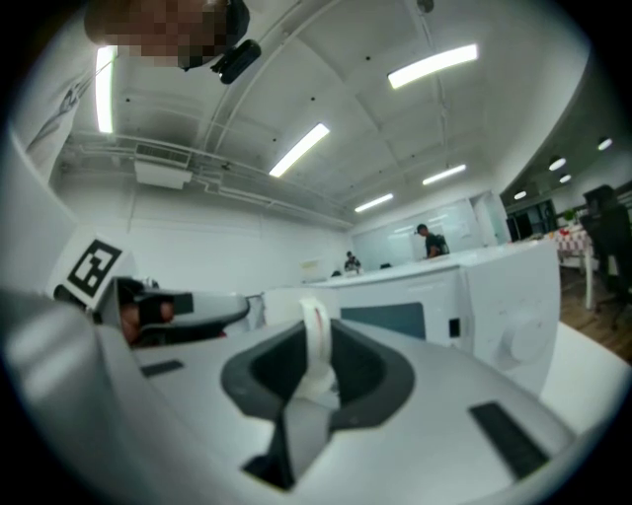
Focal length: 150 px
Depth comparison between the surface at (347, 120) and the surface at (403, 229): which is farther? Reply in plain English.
The surface at (403, 229) sits farther back.
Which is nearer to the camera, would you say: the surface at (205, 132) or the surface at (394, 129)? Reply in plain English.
Going with the surface at (205, 132).
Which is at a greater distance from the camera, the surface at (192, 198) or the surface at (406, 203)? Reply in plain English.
The surface at (406, 203).
